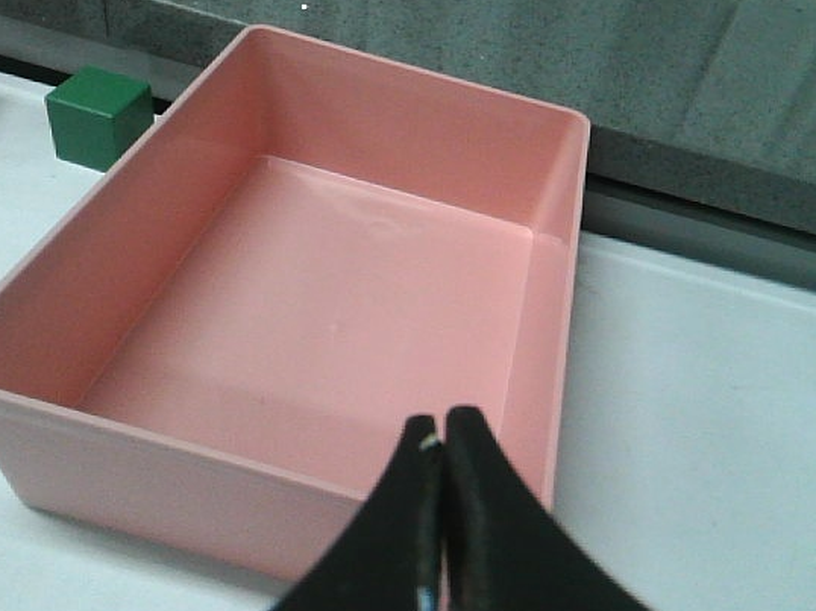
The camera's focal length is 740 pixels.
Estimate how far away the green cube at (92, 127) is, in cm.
51.2
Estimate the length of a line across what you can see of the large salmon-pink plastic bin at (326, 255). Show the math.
Actual size: about 23.7 cm
Opposite edges: (48, 239), (561, 380)
Size in pixels = sqrt((561 - 48)^2 + (380 - 239)^2) = 532 px
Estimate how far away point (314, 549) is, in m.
0.31
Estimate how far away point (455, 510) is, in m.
0.09
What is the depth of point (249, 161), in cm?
54.3
